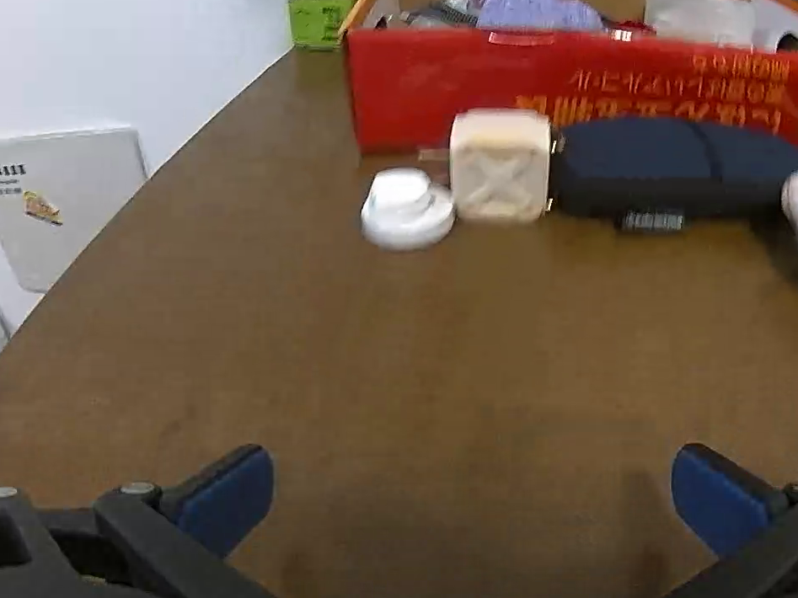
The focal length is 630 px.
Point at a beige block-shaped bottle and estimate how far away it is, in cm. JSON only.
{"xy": [500, 176], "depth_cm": 26.9}
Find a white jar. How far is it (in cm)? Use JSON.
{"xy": [408, 210], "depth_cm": 26.4}
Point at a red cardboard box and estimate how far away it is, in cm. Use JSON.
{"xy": [617, 90], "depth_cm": 30.9}
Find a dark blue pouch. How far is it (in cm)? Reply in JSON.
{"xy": [676, 168], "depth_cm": 26.7}
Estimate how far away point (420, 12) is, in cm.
41.1
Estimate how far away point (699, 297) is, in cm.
23.9
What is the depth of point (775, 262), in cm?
25.8
